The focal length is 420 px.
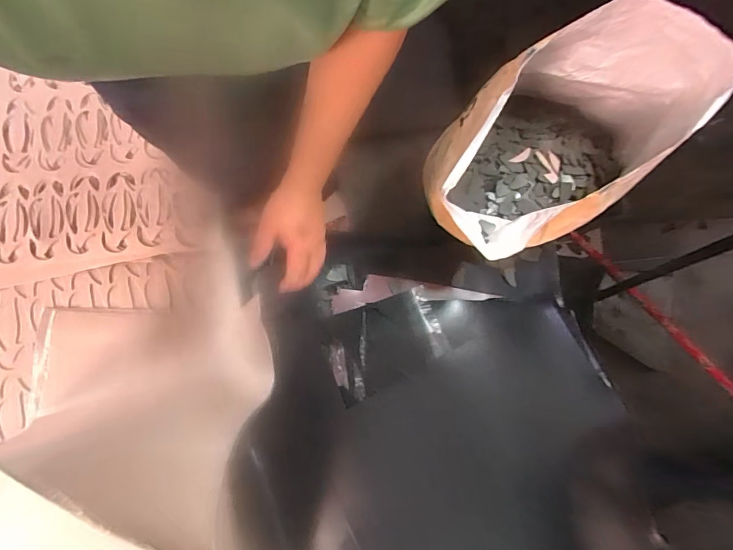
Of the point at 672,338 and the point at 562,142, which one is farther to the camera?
the point at 672,338

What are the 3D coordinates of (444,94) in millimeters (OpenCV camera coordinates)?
(234, -550, 1265)

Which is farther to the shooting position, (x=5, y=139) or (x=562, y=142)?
(x=5, y=139)

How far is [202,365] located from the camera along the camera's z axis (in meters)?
0.94

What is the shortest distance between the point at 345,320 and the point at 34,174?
2.833 feet

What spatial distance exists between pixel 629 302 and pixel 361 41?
1.16 meters

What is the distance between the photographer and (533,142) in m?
0.83

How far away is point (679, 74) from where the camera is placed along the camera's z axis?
66.5cm

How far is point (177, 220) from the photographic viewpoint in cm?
101.0

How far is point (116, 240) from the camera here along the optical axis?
99.3cm

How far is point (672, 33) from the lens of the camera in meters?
0.64

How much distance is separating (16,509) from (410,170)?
3.819ft

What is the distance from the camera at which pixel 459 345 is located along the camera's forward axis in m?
0.83

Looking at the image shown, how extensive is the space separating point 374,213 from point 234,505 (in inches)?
32.40

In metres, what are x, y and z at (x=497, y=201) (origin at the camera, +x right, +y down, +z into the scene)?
(0.248, -0.143, 0.815)

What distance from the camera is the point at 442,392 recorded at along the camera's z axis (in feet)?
2.67

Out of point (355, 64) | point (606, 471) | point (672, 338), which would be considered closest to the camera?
point (355, 64)

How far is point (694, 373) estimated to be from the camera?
3.691 feet

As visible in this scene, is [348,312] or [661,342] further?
[661,342]

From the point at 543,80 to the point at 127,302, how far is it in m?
1.00

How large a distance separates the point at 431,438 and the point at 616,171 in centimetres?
60.8

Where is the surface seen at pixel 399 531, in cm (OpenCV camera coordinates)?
(5.6, 44.5, 78.1)

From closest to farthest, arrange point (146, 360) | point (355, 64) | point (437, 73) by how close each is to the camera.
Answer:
point (355, 64)
point (146, 360)
point (437, 73)
